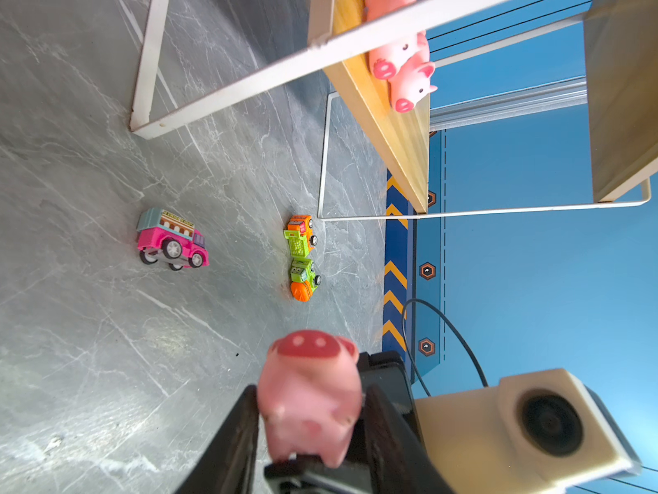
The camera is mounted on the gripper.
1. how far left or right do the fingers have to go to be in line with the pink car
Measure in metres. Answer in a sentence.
The TCP must translate sideways to align with the pink car, by 0.10 metres to the left.
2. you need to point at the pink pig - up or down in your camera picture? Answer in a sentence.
In image space, the end effector points at the pink pig after moving up.
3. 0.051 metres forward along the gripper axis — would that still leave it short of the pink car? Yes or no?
yes
